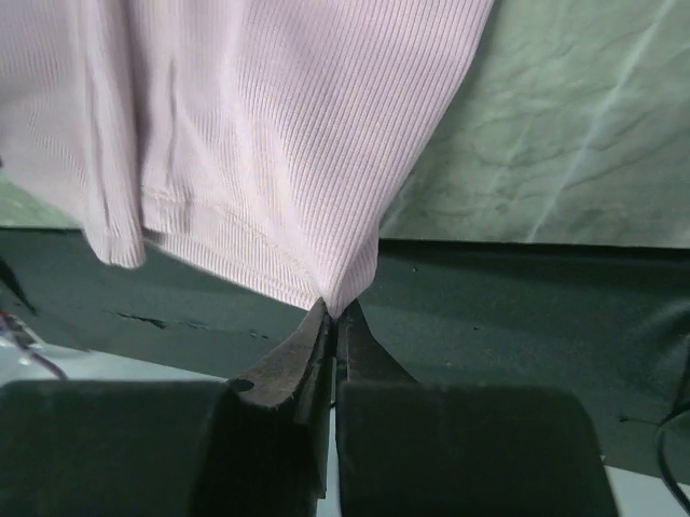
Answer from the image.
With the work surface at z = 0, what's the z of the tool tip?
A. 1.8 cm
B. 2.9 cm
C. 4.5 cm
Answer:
B
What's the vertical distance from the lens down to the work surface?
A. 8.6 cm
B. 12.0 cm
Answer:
B
